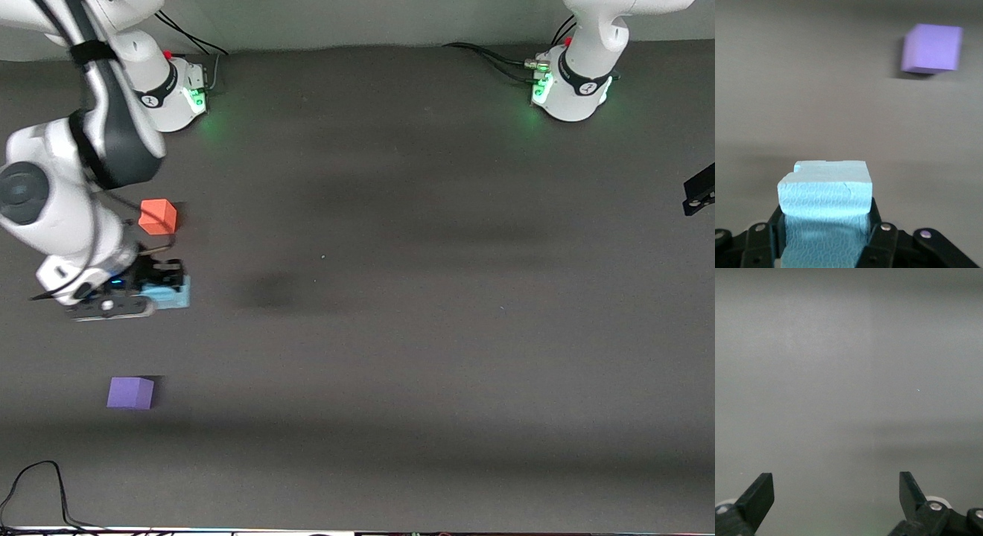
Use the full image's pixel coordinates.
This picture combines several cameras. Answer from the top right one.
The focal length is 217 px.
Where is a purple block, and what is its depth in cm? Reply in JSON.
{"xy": [932, 48], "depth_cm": 30.9}
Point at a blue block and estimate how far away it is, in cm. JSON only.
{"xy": [826, 214], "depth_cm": 13.5}
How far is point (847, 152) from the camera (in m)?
0.394
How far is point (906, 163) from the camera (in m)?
0.398
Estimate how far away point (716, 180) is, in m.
0.404
